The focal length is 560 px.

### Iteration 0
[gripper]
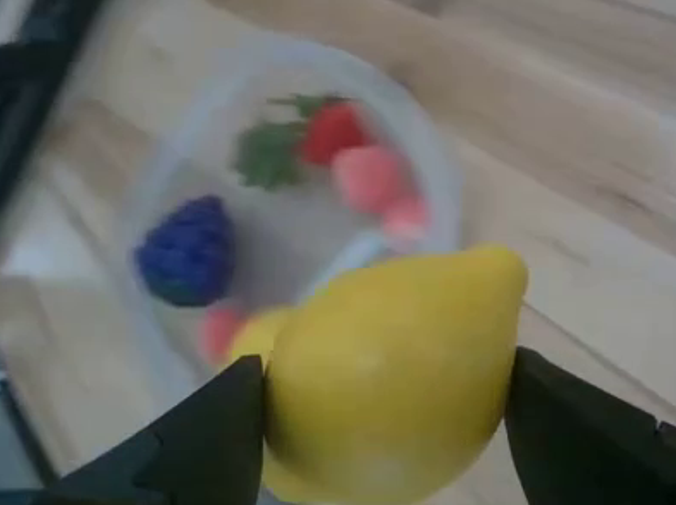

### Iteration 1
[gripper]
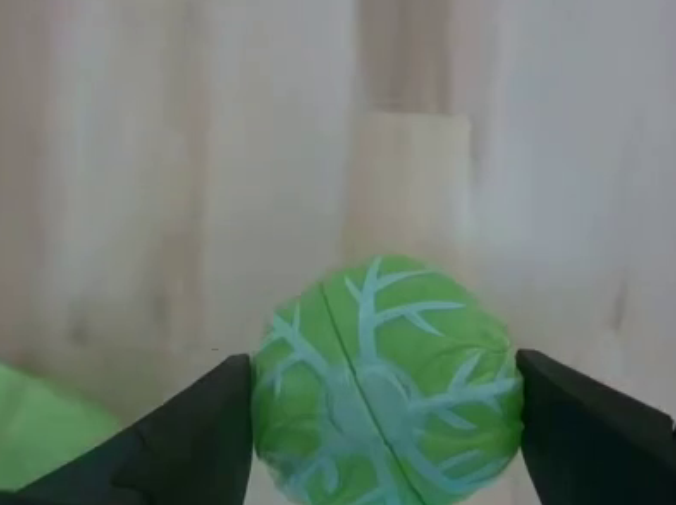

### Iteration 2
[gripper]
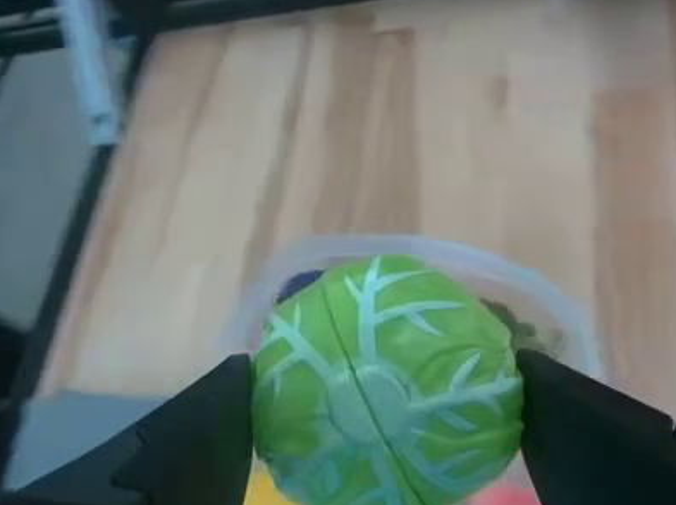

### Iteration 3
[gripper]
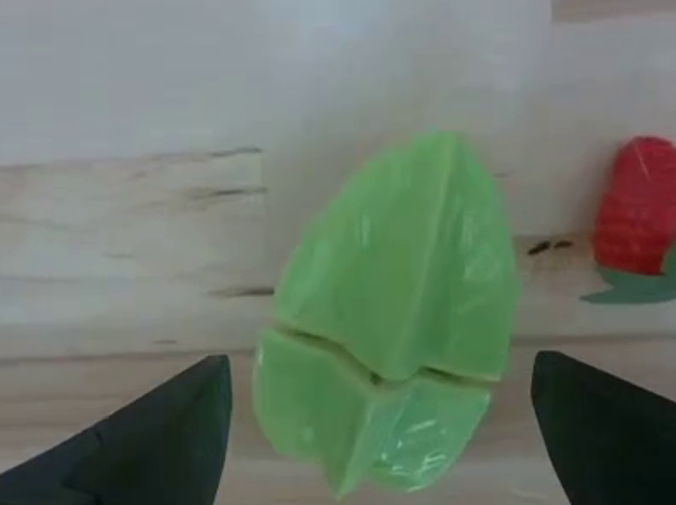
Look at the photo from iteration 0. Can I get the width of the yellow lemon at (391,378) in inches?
Best guess: 1.6 inches.
